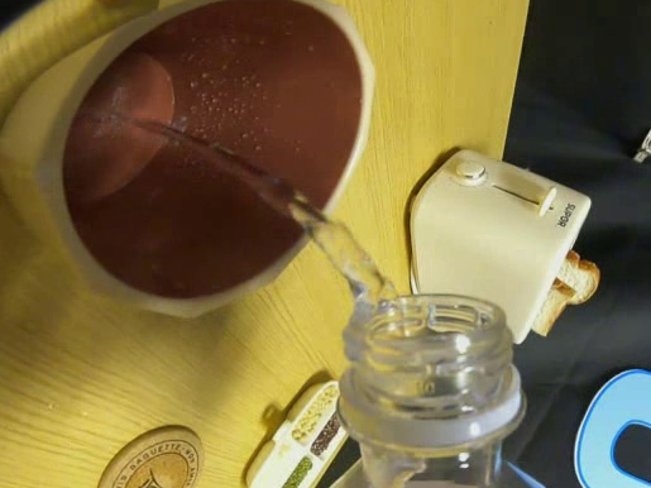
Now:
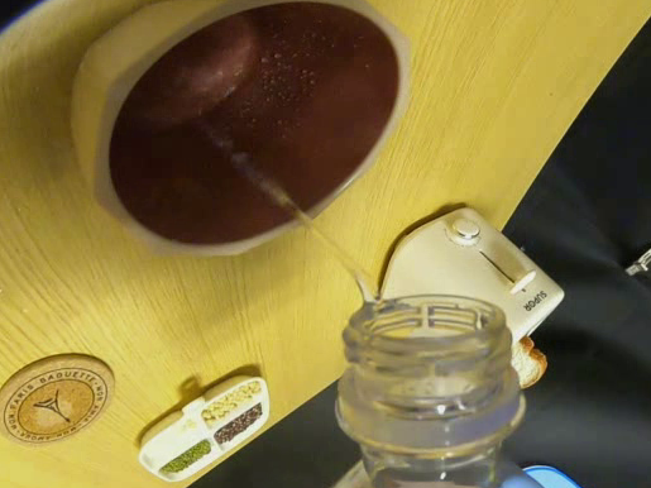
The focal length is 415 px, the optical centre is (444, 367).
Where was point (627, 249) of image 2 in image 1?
[627, 140]
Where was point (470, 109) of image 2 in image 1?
[418, 56]
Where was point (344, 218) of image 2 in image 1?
[352, 202]
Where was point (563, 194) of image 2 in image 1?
[544, 108]
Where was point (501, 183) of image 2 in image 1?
[483, 118]
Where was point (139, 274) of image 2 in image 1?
[177, 334]
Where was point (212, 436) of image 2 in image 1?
[309, 451]
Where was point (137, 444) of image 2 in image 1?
[243, 486]
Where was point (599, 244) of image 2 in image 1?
[599, 142]
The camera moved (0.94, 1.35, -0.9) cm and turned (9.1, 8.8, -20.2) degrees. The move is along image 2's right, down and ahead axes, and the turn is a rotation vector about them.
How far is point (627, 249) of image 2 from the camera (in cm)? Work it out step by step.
Same point in image 1: (627, 140)
Lens distortion: too large to triangulate
Depth by eye ≈ 96.5 cm
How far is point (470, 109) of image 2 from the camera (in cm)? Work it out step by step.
Same point in image 1: (418, 56)
Lens distortion: too large to triangulate
Depth by eye ≈ 29.1 cm
